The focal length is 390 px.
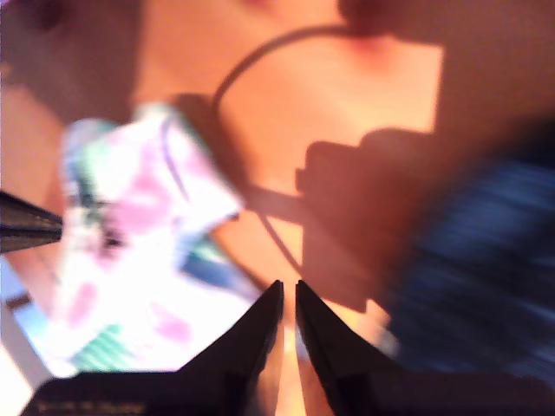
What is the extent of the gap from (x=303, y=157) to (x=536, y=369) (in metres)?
0.107

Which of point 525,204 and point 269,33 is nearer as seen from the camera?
point 525,204

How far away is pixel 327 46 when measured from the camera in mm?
142

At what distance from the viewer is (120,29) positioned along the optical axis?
19.6 cm

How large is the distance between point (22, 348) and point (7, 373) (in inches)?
0.98

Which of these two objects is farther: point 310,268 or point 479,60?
point 310,268

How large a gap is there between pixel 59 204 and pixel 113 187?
0.404 ft

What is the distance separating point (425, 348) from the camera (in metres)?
0.146

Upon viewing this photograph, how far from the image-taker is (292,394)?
188 mm

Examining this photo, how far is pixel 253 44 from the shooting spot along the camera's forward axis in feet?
0.517

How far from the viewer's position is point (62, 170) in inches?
9.83

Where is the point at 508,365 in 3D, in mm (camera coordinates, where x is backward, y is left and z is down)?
(-131, -74, 52)

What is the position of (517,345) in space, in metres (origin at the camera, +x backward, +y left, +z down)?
(-0.128, -0.076, 0.044)

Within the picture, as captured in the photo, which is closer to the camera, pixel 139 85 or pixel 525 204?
pixel 525 204

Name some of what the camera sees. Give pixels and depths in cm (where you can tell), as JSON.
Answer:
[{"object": "black sock", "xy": [480, 260], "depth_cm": 12.9}, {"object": "tie-dye sock", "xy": [140, 233]}]

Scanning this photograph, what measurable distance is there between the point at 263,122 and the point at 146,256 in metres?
0.075

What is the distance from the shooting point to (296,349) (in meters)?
0.180

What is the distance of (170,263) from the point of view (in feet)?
0.559
